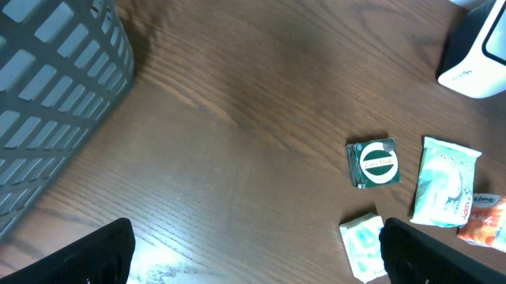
**hmm, the green packet at (x=373, y=162)... left of my hand or right? Reply in plain English.**
Relative to my fingers, the green packet at (x=373, y=162) is on my right.

**How far should you strafe to line up with the grey slatted basket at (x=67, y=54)? Reply in plain English.**
The side-to-side move that centers the gripper on the grey slatted basket is 5.3 inches left.

**How much higher or lower than the tool line is the grey slatted basket, as seen by the wrist camera? Reply in plain English.**
The up/down move of the end effector in its own frame that lines it up with the grey slatted basket is 1.9 inches up.

**Along the gripper's pointing direction, would the green packet at (x=373, y=162) lie beyond a 4 inches advance? (yes/no)**
Yes.

